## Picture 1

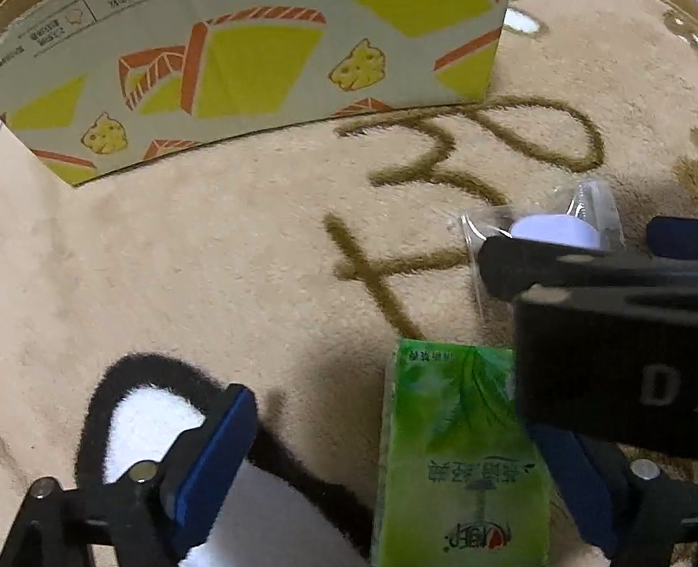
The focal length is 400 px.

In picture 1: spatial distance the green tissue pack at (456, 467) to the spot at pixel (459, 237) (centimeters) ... 9.1
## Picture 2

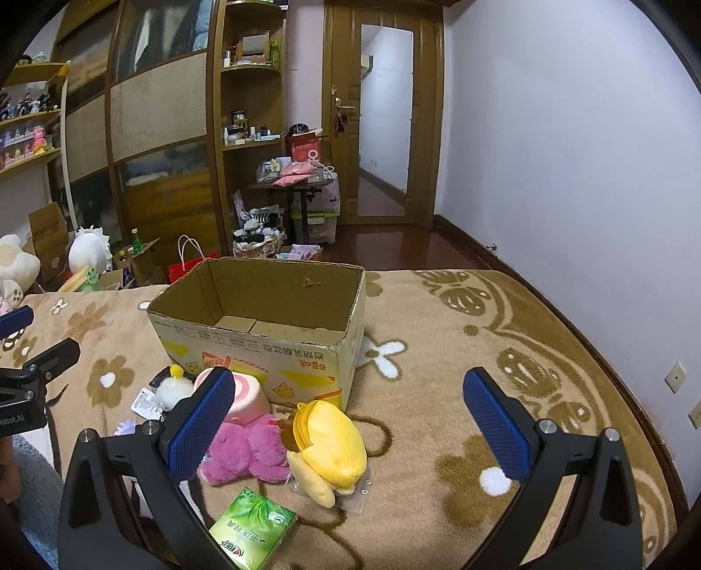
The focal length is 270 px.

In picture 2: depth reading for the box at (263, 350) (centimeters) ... 23.7
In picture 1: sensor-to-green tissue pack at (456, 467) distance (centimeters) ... 9.9
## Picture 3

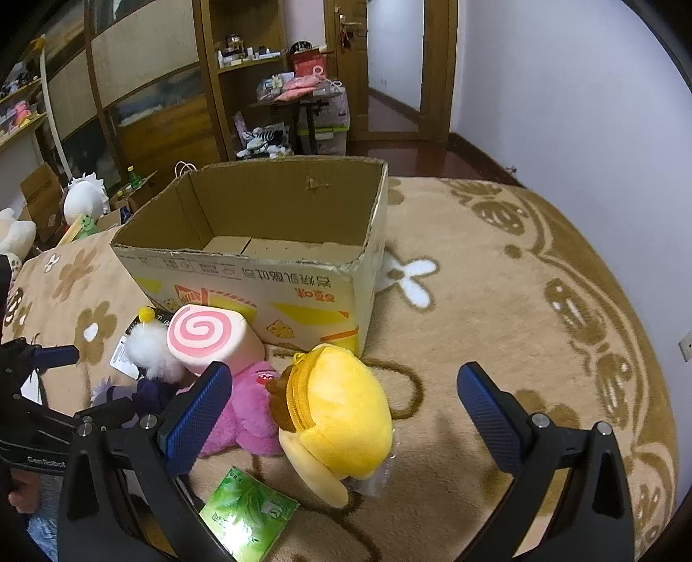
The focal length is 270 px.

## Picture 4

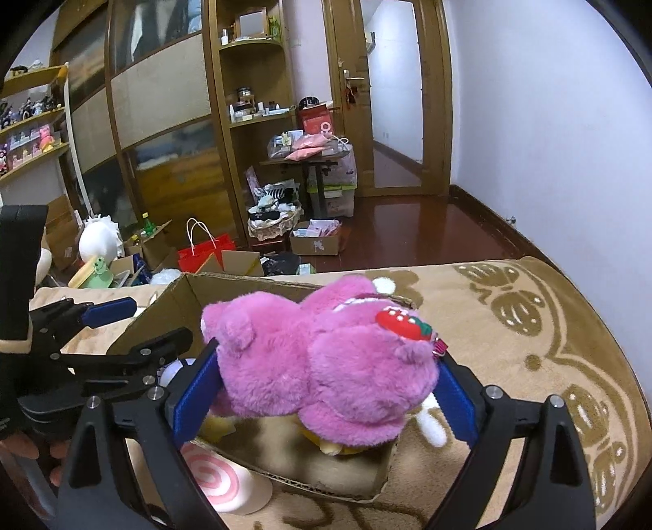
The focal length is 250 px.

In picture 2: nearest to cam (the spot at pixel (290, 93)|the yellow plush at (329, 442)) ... yellow plush at (329, 442)
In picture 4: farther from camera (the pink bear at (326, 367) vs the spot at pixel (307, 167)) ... spot at pixel (307, 167)
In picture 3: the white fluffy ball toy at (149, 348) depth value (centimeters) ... 17.0
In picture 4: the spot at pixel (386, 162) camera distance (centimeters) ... 176.4
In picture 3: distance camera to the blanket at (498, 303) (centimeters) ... 23.8
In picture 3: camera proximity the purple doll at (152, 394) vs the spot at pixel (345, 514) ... spot at pixel (345, 514)
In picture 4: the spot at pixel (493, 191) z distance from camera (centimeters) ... 132.2
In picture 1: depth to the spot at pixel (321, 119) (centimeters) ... 17.9
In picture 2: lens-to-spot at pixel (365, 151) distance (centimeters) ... 183.5
